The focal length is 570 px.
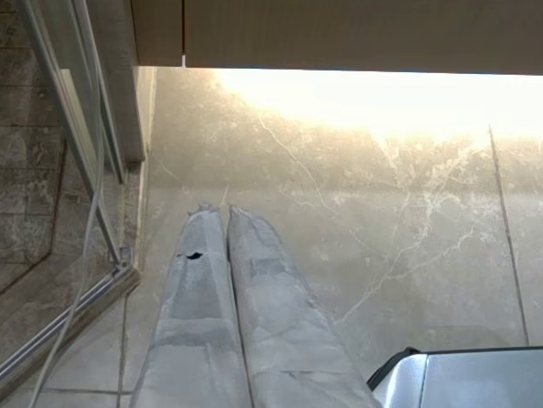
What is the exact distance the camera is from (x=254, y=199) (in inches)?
34.76

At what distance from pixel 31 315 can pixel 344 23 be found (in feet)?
1.857

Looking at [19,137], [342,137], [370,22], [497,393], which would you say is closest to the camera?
[497,393]

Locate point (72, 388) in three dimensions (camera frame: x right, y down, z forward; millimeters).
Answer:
(-280, 258, 749)

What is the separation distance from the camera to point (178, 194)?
916mm

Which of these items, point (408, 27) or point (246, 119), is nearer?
point (408, 27)

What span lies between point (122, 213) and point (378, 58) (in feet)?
1.355

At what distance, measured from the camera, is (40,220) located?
0.842 m

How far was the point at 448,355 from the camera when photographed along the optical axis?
0.604 meters

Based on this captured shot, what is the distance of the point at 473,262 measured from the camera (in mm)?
940

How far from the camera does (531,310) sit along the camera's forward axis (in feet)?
3.012

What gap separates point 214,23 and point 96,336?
45.4cm

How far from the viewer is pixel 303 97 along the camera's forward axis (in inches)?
40.52

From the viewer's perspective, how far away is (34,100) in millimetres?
940

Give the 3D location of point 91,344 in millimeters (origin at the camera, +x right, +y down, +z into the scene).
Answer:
(-263, 204, 784)

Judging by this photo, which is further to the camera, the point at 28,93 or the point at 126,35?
the point at 28,93

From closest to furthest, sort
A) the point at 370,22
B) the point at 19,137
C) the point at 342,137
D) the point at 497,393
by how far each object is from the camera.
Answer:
the point at 497,393, the point at 370,22, the point at 19,137, the point at 342,137

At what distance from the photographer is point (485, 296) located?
3.010 feet

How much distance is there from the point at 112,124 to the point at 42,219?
21.8cm

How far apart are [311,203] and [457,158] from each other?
0.858 ft

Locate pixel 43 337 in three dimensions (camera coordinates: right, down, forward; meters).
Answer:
(-0.318, 0.184, 0.741)

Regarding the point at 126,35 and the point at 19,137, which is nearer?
the point at 126,35

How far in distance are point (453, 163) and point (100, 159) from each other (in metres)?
0.602
